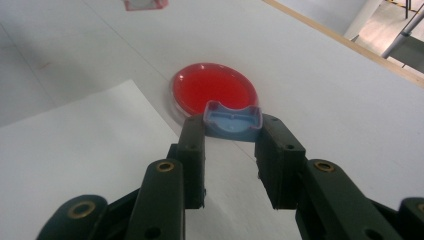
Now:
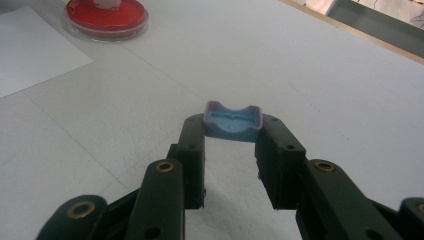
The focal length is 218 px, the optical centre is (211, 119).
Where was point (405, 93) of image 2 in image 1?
out of view
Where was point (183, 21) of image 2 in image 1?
[288, 99]
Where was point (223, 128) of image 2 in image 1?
moved
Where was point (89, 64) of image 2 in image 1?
hidden
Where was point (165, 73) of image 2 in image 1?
hidden
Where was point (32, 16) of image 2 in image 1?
[134, 92]
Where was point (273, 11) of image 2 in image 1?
[380, 83]
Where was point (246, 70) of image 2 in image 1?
[379, 186]
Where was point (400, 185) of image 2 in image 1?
out of view
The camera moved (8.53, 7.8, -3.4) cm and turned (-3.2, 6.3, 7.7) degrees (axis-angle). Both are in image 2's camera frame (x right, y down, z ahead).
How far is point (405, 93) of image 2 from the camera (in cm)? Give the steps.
In image 1: out of view, so can't triangulate
Depth ≈ 25.7 cm
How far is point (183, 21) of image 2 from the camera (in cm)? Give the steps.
In image 1: (288, 99)
Lens distortion: small
Corrected for the turn = (288, 99) rotated by (3.2, -6.3, -7.7) degrees = (258, 79)
Parallax in x = 258 − 183 = 75 px
Pixels from centre = 258 − 211 = 47 px
Depth = (focal length × move right − pixels from centre × move ahead) ÷ parallax = (218 × 8.53 − 47 × (-3.4)) ÷ 75 = (1859.54 − (-159.8)) ÷ 75 = 2019.34 ÷ 75 = 26.9 cm
